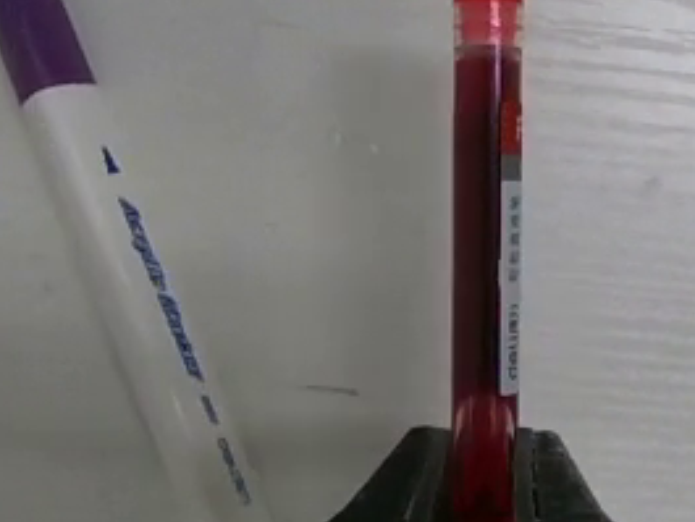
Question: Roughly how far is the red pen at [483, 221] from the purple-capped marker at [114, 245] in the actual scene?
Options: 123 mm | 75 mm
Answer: 75 mm

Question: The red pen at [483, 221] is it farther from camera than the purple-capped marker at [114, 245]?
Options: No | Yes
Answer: No

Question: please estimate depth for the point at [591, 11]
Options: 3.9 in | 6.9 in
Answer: 6.9 in

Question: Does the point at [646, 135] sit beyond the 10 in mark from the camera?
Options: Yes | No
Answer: No

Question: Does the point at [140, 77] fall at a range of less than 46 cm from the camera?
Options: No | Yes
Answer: Yes

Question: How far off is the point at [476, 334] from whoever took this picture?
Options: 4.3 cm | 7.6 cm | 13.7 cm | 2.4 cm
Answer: 13.7 cm

